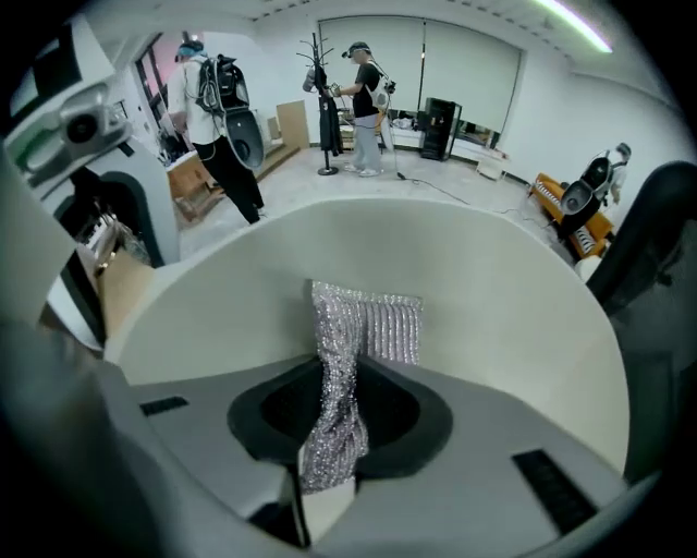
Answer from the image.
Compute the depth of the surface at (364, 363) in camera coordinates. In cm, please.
9.3 centimetres
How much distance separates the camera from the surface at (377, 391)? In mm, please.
78 millimetres
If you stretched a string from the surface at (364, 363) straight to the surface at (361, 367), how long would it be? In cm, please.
0.4 centimetres
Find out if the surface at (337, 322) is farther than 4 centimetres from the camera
yes
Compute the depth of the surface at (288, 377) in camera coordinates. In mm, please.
70 millimetres
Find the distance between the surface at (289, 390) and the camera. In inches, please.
2.6 inches
